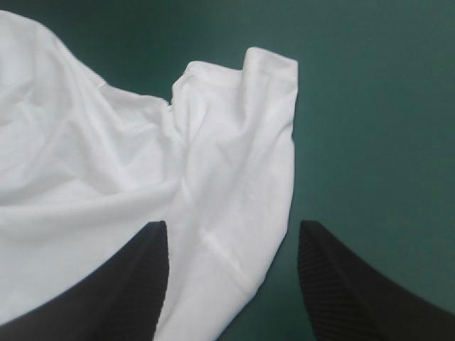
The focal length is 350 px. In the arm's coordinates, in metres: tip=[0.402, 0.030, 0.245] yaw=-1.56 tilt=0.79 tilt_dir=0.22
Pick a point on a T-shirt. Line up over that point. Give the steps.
T-shirt: pixel (234, 142)
Going straight down, the gripper lands at: (267, 278)
Gap right in the picture ~ -0.026 m
Gap up in the picture ~ 0.114 m
Picture right, in the arm's axes = (cos(yaw), sin(yaw)) = (cos(-1.56), sin(-1.56)) = (0.011, -1.000)
Picture up, in the arm's axes = (-sin(yaw), cos(yaw)) = (1.000, 0.011)
Move = gap right * picture right + gap up * picture up = -0.026 * (0.011, -1.000) + 0.114 * (1.000, 0.011) = (0.114, 0.027) m
Target = tip + move = (0.402, 0.030) + (0.114, 0.027) = (0.516, 0.057) m
Length of the move = sqrt(0.114**2 + 0.027**2) = 0.117 m
Lined up already (within 0.02 m)? 0.117 >= 0.02, so no
